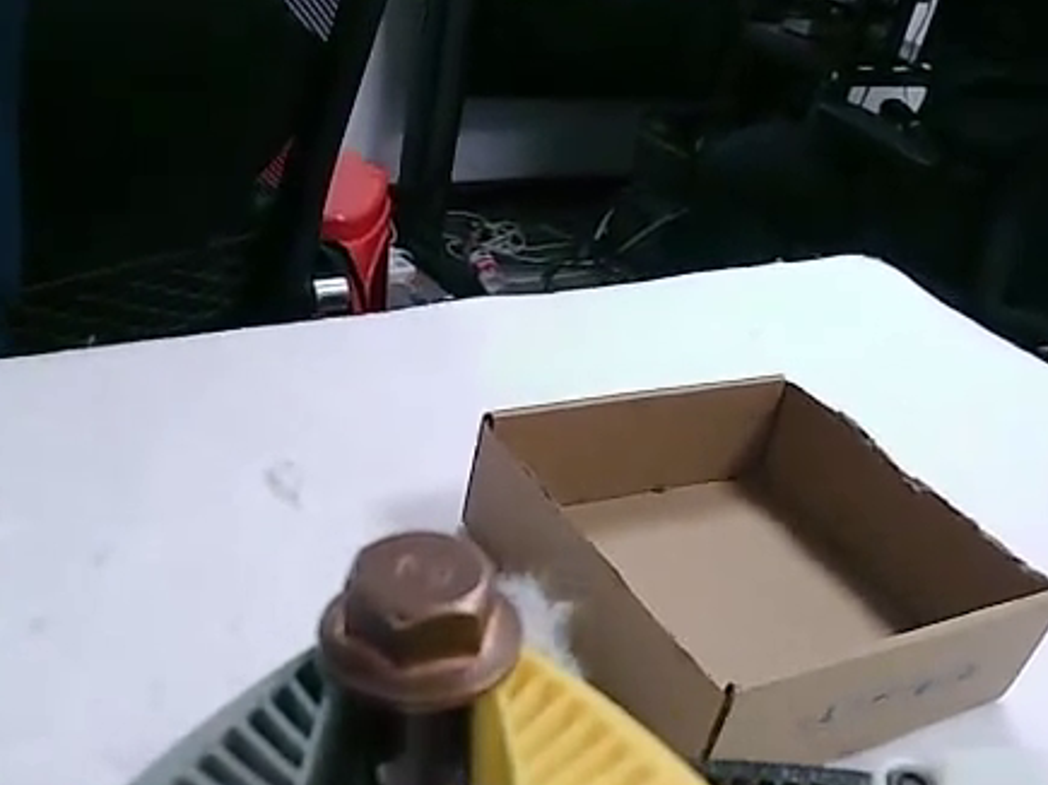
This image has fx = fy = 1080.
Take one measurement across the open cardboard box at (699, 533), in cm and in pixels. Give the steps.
Real size ~ 19.1 cm
Edge pixels: (541, 407), (934, 721)
Size in the image = sqrt((934 - 541)**2 + (721 - 407)**2) = 503 px
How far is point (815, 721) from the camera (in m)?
0.352
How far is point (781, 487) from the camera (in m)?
0.507
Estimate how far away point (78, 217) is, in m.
0.749
